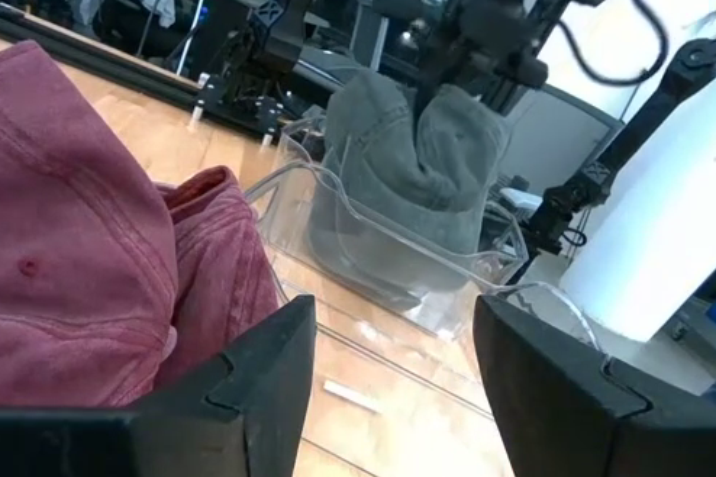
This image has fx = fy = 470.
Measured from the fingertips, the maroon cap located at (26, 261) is 6.7 inches away.
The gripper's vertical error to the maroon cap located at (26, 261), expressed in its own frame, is 1.0 inches down.
